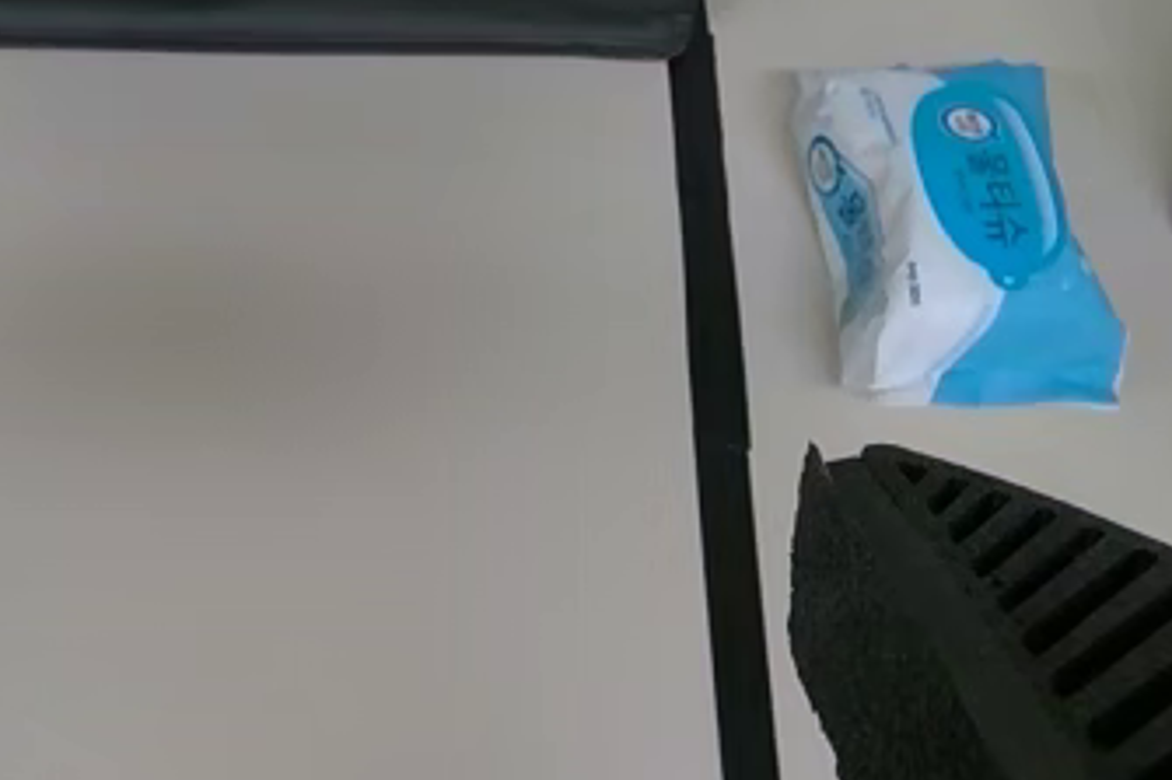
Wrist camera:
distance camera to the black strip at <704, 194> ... 52 cm
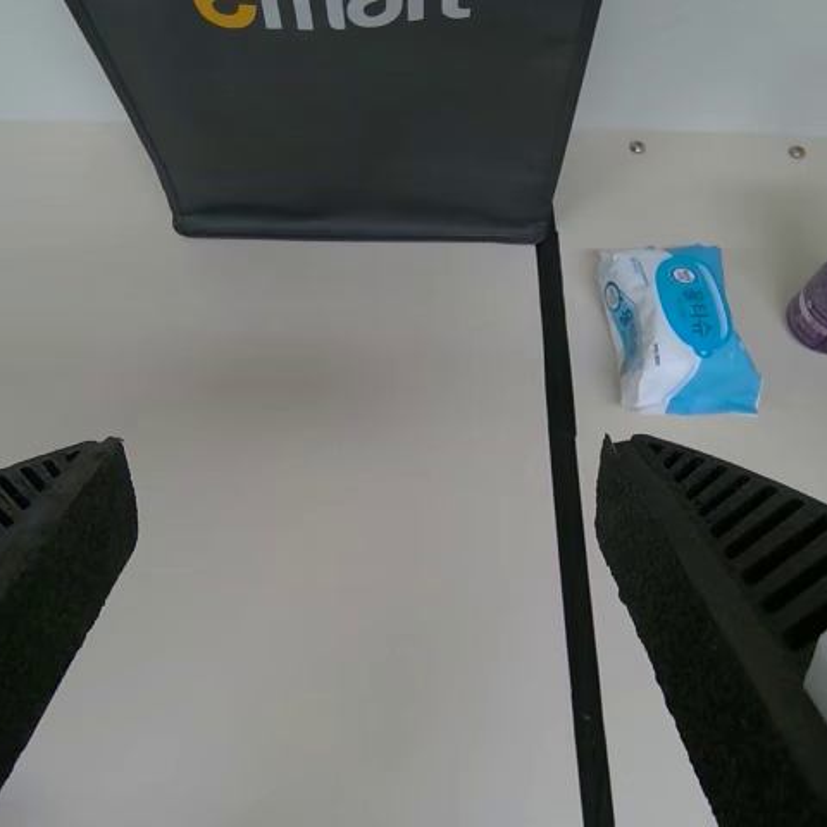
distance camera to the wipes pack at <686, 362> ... 44 cm
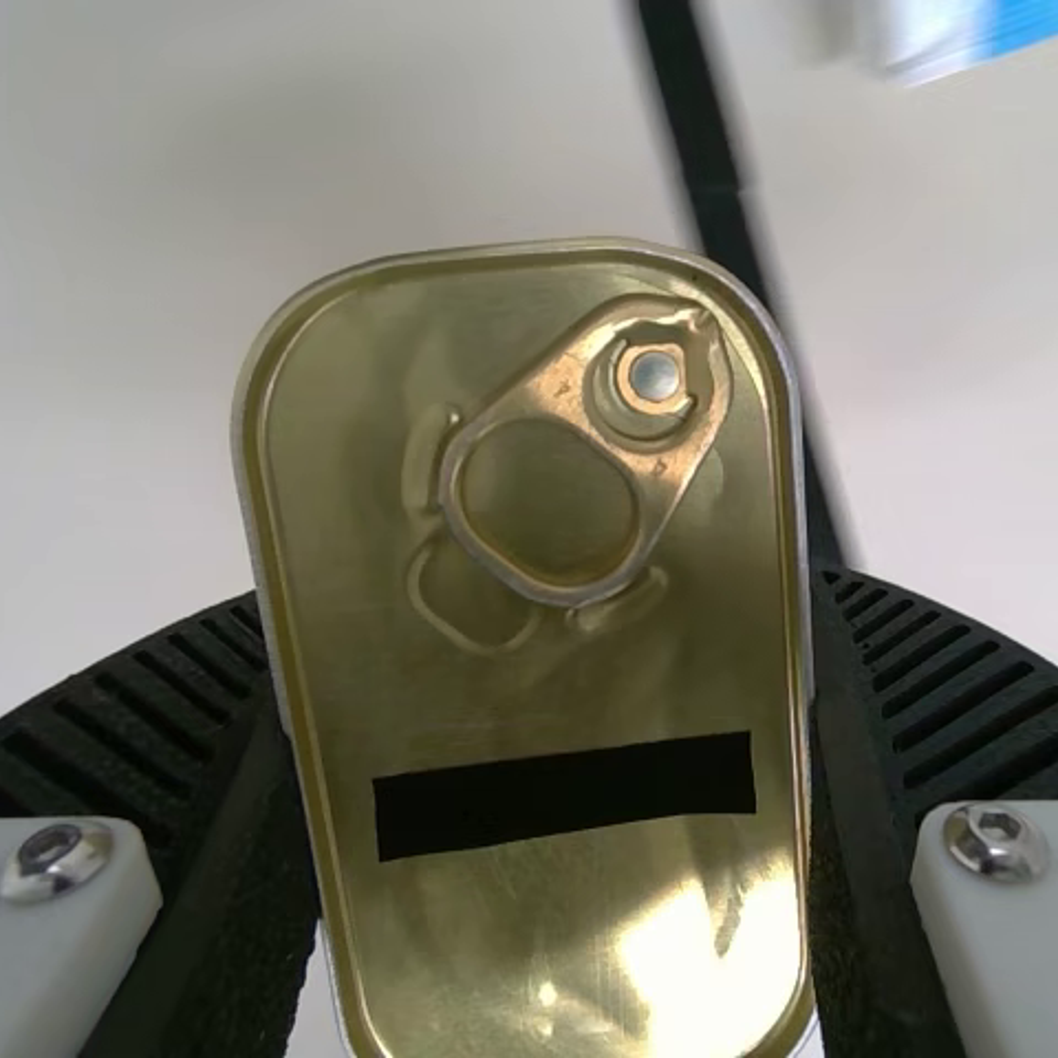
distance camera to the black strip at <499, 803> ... 9 cm
